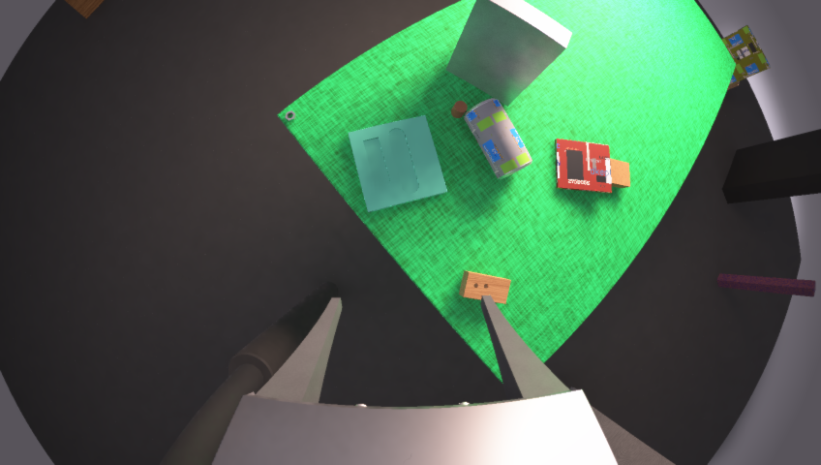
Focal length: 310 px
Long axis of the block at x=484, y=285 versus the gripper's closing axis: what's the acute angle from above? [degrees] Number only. 13
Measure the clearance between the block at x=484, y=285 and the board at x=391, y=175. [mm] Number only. 130
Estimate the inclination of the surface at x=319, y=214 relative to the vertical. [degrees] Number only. 90
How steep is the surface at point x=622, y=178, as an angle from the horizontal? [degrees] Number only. 1
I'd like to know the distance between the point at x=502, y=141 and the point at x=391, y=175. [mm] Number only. 181
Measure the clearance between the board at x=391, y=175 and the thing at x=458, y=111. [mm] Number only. 48
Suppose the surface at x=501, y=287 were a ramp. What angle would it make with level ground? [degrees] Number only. 0
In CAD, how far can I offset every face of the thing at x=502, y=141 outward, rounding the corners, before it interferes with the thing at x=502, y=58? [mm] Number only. 28
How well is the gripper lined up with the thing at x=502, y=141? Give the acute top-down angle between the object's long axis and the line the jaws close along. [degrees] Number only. 63
